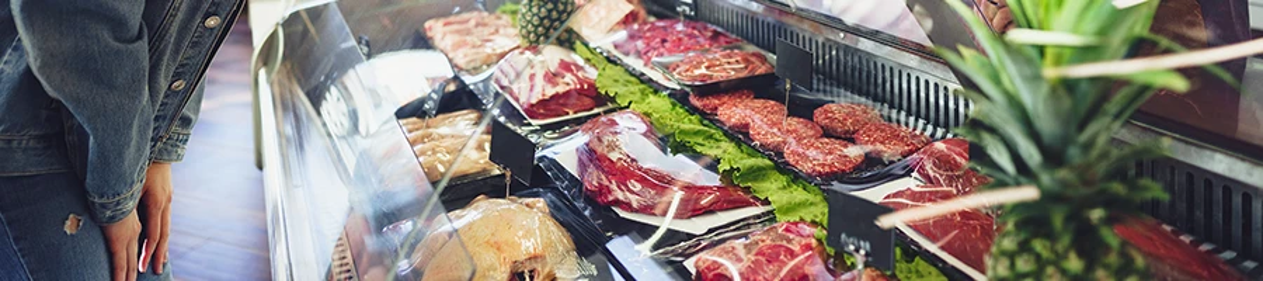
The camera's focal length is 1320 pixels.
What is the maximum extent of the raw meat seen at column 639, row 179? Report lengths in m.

I'd guess 0.27 m.

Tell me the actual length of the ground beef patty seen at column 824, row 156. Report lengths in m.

close to 0.11 m

